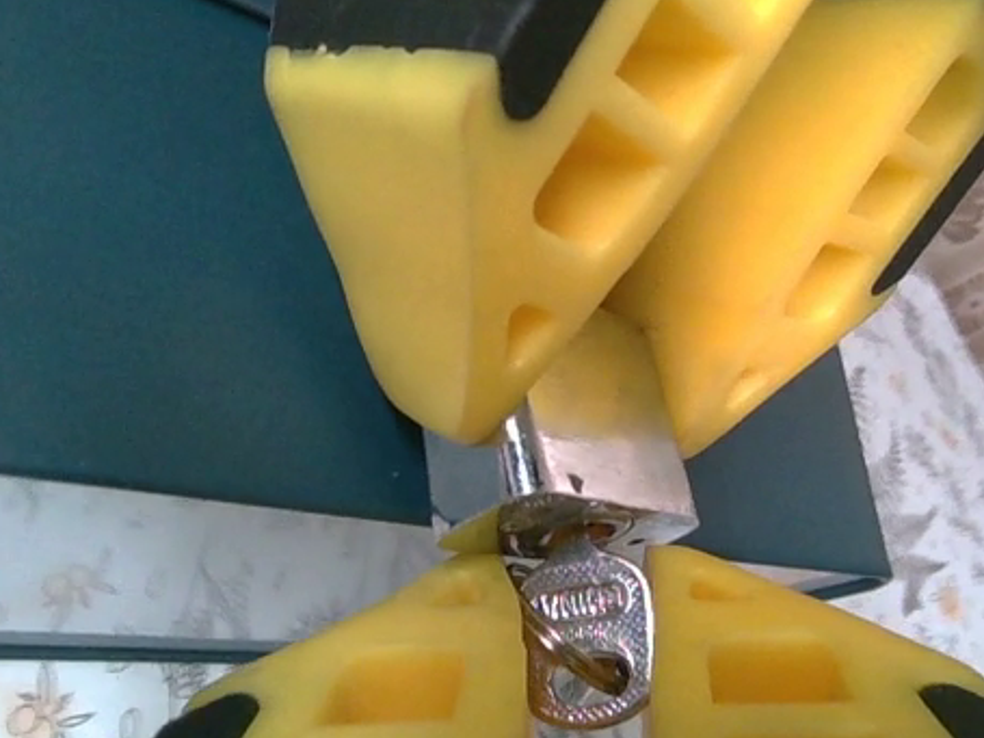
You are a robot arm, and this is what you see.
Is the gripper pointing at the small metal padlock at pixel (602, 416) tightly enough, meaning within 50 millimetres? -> Yes.
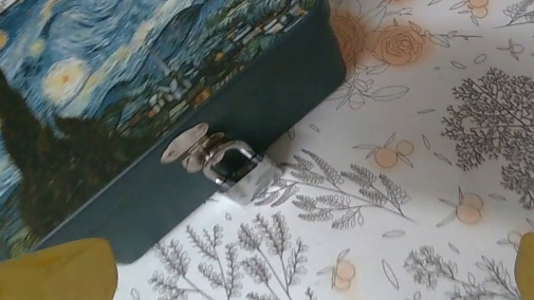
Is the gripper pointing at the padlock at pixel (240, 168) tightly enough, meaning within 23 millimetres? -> No.
